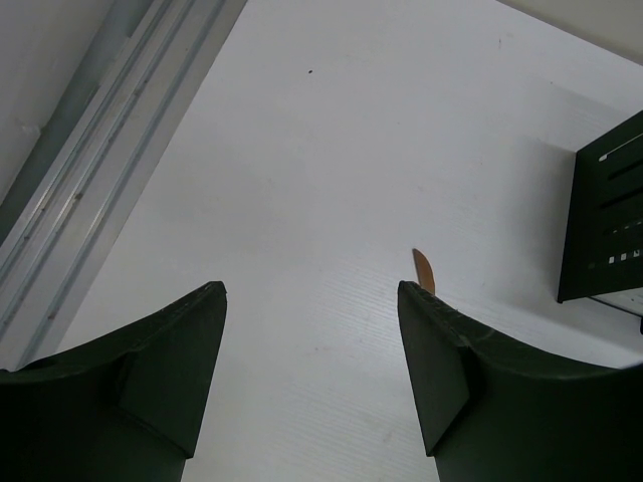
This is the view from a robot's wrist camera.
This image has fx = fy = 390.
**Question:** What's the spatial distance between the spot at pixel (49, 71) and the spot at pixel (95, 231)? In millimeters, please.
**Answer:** 184 mm

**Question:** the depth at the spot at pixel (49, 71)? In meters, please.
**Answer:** 0.396 m

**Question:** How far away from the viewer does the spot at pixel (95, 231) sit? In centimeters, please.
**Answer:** 35.5 cm

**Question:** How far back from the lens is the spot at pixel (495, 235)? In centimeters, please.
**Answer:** 40.8 cm

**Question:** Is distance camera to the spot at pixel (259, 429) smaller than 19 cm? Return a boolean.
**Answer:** False

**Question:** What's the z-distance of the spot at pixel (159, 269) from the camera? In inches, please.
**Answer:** 13.4 in

